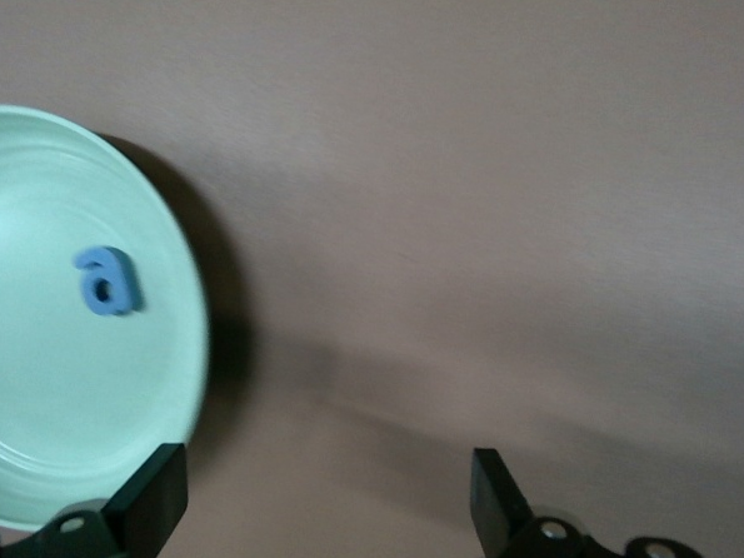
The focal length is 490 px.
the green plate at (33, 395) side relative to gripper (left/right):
Left
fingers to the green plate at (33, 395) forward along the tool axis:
8.8 centimeters
